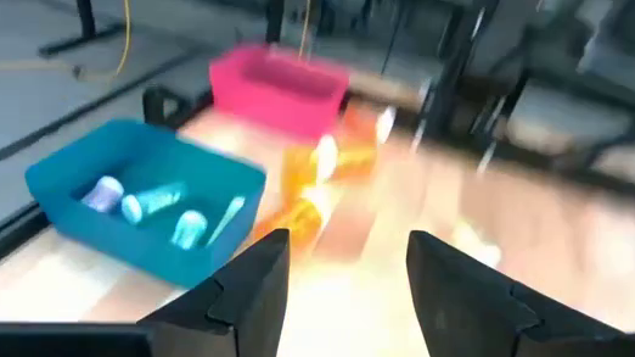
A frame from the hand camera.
Laterally, the blue bin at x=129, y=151 lies away from the gripper tips by nine inches to the left.
The fingertips would draw even with the blue bin after a forward move of thirteen inches.
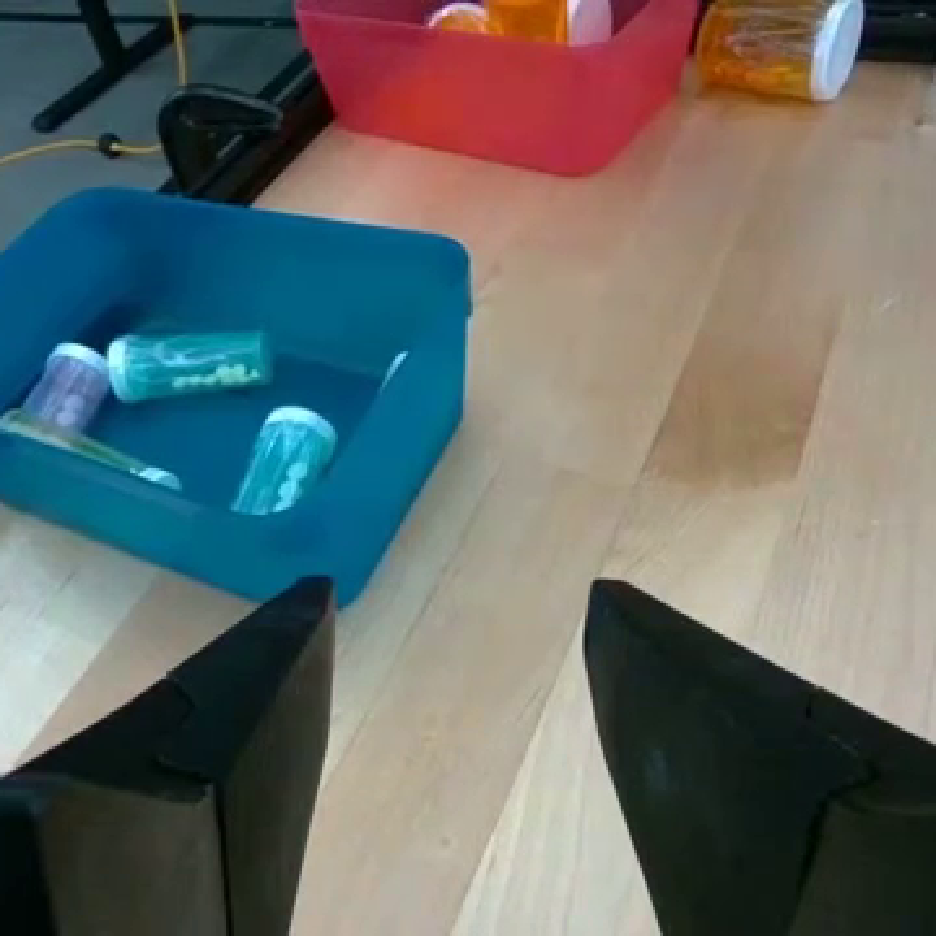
Laterally, the blue bin at x=133, y=261 lies away from the gripper tips by five inches to the left.
The fingertips would draw even with the blue bin at x=133, y=261 after a forward move of eleven inches.
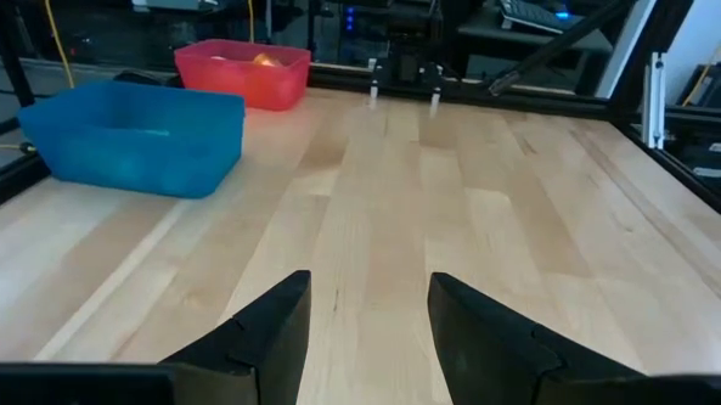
Laterally, the blue bin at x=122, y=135 lies away from the gripper tips by eight inches to the left.
The fingertips would draw even with the blue bin after a forward move of ten inches.
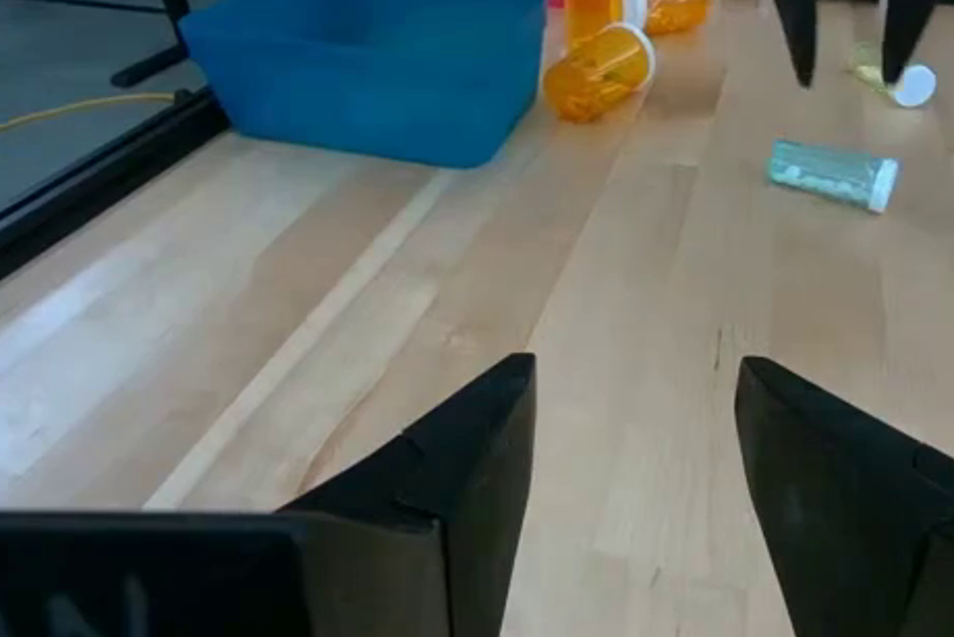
Laterally, the blue bin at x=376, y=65 lies away from the gripper tips by five inches to the left.
The fingertips would draw even with the orange bottle at x=602, y=71 after a forward move of thirteen inches.
